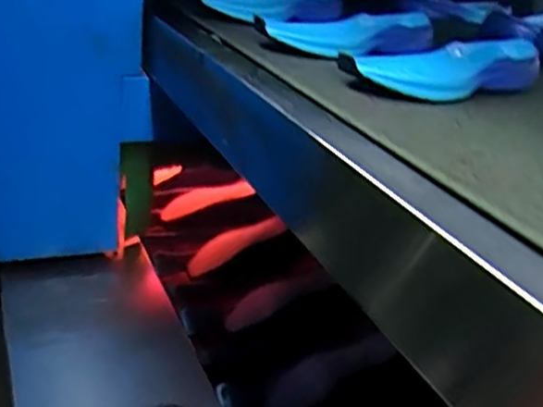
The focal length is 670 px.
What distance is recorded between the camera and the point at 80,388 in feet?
2.683

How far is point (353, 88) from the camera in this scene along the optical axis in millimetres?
696

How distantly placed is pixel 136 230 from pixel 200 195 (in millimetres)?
225

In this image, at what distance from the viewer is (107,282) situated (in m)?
0.998

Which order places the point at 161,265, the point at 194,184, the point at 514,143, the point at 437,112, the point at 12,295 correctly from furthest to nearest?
the point at 194,184 → the point at 161,265 → the point at 12,295 → the point at 437,112 → the point at 514,143

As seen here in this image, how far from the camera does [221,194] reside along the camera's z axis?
1.274 meters

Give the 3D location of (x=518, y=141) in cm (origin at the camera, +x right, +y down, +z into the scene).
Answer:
(21.2, -5.3, 57.5)

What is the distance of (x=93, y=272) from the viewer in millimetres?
1003

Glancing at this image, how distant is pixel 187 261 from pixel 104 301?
0.768 feet

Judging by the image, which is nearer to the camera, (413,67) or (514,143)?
(514,143)

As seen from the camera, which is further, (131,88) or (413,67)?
(131,88)

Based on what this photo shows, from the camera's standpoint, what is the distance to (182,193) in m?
1.281

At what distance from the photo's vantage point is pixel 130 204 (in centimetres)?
103.0

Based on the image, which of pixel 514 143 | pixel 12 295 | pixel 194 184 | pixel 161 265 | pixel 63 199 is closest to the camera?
pixel 514 143

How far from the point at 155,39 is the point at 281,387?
499mm

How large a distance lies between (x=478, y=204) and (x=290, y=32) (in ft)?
1.346

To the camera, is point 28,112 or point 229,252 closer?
point 28,112

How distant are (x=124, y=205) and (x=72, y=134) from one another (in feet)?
0.435

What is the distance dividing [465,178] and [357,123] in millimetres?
121

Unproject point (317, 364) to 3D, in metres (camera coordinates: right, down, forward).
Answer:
(0.062, 0.216, 0.893)

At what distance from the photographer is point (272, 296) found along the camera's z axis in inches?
39.86

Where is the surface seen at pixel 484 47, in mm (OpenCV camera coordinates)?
(247, -181, 777)

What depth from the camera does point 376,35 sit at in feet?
2.672
